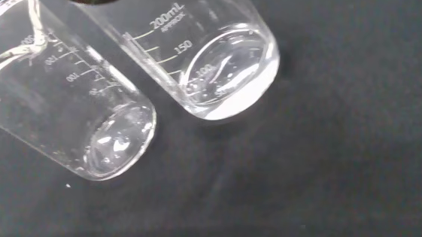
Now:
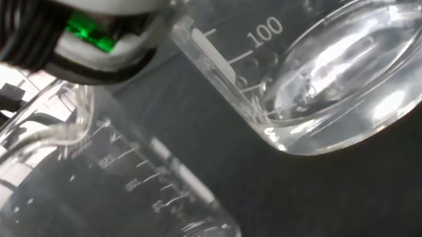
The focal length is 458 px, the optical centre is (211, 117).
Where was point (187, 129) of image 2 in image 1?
hidden
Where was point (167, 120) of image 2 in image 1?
hidden
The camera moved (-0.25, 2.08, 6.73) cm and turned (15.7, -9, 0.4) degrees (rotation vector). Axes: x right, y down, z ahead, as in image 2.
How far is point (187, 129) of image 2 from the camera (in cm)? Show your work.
In image 1: hidden, so can't triangulate
Estimated depth ≈ 31.6 cm
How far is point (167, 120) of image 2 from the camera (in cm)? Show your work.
In image 1: hidden, so can't triangulate
Estimated depth ≈ 35.7 cm
